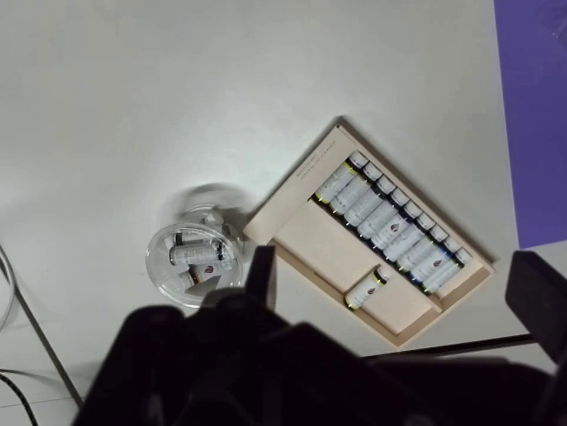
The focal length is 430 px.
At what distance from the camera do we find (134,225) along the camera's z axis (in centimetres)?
59.7

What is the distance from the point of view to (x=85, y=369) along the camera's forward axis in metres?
0.708

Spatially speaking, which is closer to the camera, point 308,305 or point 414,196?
point 414,196

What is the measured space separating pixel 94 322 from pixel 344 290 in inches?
14.87

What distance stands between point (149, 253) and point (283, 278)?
7.14 inches

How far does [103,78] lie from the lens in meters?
0.523

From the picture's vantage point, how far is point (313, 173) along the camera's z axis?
1.766 ft

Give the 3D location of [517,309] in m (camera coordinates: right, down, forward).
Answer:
(0.083, 0.034, 0.148)

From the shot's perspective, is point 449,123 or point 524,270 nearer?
point 524,270

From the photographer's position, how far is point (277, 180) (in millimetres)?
550

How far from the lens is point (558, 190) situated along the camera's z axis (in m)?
0.516

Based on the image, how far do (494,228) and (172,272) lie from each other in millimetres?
428

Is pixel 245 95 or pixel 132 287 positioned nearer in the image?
pixel 245 95

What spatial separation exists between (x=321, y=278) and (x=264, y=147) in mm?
200

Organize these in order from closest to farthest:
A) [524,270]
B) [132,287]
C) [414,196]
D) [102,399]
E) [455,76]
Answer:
[102,399] < [524,270] < [455,76] < [414,196] < [132,287]

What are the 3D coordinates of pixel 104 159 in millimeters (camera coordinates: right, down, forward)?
(-224, -67, 563)

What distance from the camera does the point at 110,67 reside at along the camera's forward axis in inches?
20.35

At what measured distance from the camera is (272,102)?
0.513 m

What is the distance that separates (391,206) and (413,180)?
0.042 meters

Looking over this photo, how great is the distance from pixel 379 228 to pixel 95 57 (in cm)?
39.5

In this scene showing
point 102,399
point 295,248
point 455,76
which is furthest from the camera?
point 295,248

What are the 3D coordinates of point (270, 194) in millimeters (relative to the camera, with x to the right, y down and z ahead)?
(-16, -23, 560)

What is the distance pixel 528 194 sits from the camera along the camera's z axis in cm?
52.2
